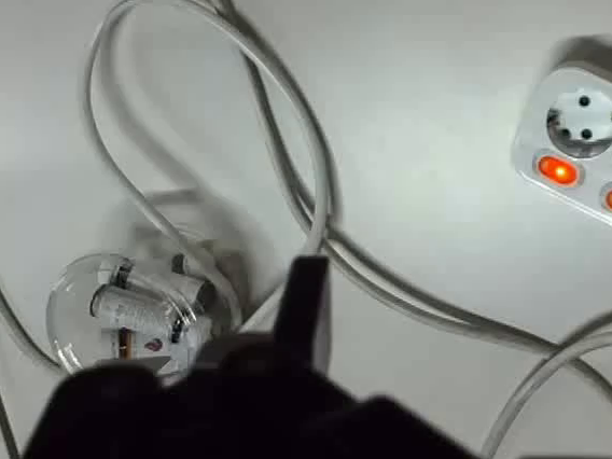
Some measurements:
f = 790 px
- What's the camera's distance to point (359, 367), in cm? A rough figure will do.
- 58 centimeters
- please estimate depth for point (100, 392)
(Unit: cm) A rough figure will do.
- 11 centimeters
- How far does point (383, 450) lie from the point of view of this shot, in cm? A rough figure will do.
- 9 centimeters
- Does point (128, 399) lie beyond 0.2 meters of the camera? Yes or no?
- no
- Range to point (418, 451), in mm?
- 89 millimeters
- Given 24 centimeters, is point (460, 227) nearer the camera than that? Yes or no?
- no
